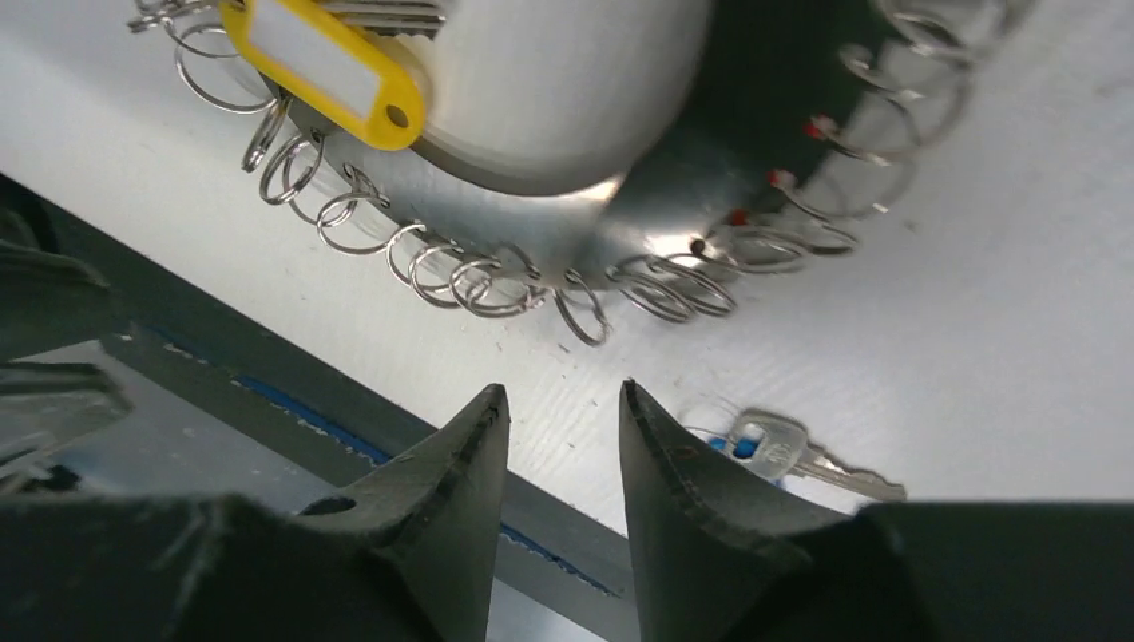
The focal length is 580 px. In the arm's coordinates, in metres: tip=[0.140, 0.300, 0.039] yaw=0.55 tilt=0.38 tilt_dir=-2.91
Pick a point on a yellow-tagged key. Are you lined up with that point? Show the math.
Yellow-tagged key: at (309, 52)
Where the gripper would land: (593, 333)
Error right in the image ≈ -0.065 m
Error up in the image ≈ 0.072 m
Image right, in the arm's axes = (cos(yaw), sin(yaw)) = (cos(0.55), sin(0.55)) = (0.853, 0.523)
Image up, in the arm's axes = (-sin(yaw), cos(yaw)) = (-0.523, 0.853)
Move = error right * image right + error up * image up = -0.065 * (0.853, 0.523) + 0.072 * (-0.523, 0.853) = (-0.093, 0.027) m
Target = tip + move = (0.140, 0.300) + (-0.093, 0.027) = (0.047, 0.327) m
Length of the move = sqrt((-0.093)^2 + 0.027^2) = 0.097 m
Lined up (within 0.02 m)? 0.097 >= 0.02, so no
